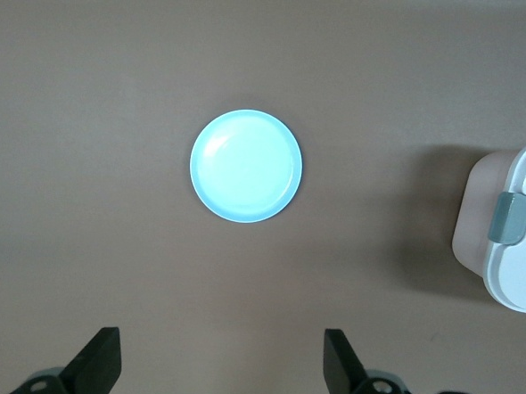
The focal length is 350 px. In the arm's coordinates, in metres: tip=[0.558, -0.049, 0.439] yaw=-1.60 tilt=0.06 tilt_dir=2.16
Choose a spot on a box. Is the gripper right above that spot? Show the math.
Box: pixel (506, 277)
Going straight down, the gripper lands at: (250, 223)
Error right in the image ≈ 0.334 m
Error up in the image ≈ -0.054 m
Image right, in the arm's axes = (cos(yaw), sin(yaw)) = (cos(-1.60), sin(-1.60)) = (-0.029, -1.000)
Image up, in the arm's axes = (-sin(yaw), cos(yaw)) = (1.000, -0.029)
Move = error right × image right + error up × image up = 0.334 × (-0.029, -1.000) + (-0.054) × (1.000, -0.029) = (-0.064, -0.332) m
Goal = tip + move = (0.558, -0.049) + (-0.064, -0.332) = (0.494, -0.381) m
Distance to move = √((-0.064)² + (-0.332)²) = 0.338 m
Lined up (within 0.02 m)? 0.338 ≥ 0.02, so no
